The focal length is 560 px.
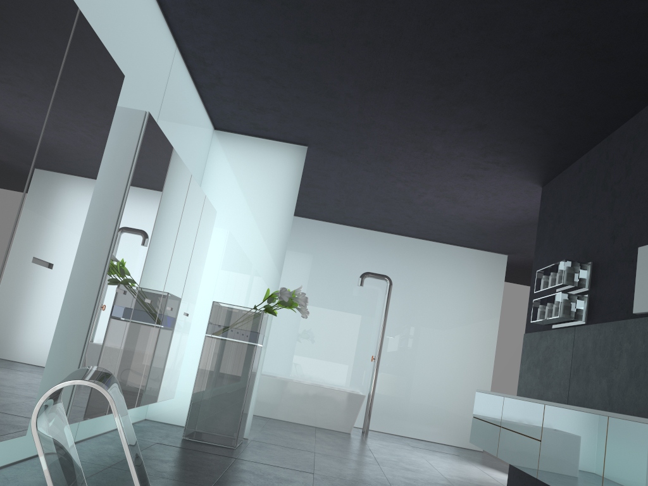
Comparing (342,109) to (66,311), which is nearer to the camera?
(66,311)

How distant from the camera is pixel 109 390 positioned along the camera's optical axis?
1777 millimetres

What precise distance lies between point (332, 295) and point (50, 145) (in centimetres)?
832

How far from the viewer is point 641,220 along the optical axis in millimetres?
4726

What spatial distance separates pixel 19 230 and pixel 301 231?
27.9 feet

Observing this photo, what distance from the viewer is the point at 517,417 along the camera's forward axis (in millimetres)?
4671

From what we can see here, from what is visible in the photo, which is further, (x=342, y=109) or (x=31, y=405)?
(x=342, y=109)

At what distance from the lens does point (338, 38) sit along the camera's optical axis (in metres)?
4.86

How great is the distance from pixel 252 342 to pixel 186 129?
97.5 inches

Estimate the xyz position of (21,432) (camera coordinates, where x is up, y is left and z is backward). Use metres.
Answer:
(-0.97, 1.65, -3.07)

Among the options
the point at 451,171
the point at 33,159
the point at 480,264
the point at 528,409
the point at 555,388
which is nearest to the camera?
the point at 33,159

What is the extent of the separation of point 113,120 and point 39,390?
75.5 inches

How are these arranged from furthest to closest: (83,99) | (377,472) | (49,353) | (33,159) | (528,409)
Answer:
(377,472)
(528,409)
(49,353)
(83,99)
(33,159)

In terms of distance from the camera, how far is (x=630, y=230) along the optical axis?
4875 mm

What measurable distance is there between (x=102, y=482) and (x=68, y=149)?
225 centimetres

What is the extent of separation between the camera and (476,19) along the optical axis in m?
4.27

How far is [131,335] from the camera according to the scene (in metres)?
4.55

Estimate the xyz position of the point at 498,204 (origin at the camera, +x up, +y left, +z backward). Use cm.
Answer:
(75, -258, -826)

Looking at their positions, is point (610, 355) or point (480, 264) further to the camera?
point (480, 264)

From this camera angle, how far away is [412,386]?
1059cm

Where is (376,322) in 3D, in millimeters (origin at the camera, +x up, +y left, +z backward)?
(-1294, -1018, -10805)

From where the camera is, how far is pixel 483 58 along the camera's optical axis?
4.74 meters

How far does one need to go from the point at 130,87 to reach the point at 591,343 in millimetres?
4635
